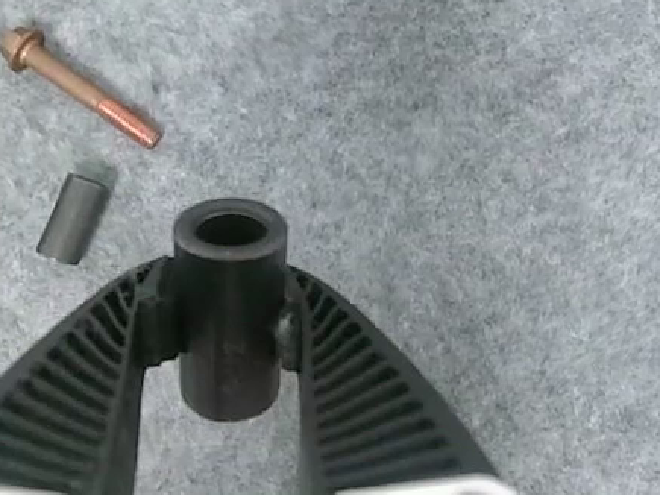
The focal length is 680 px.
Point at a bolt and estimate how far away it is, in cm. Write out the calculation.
Position in the image: (22, 44)
Edges: (1, 36), (154, 124)
Size in pixels = sqrt((154 - 1)^2 + (124 - 36)^2) = 177 px
Actual size: about 7.1 cm
Distance from the camera = focal length * actual size / size in pixels = 680 * 7.1 / 177 = 27.3 cm
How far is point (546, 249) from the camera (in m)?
0.270
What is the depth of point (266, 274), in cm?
11.8
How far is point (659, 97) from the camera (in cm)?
27.2
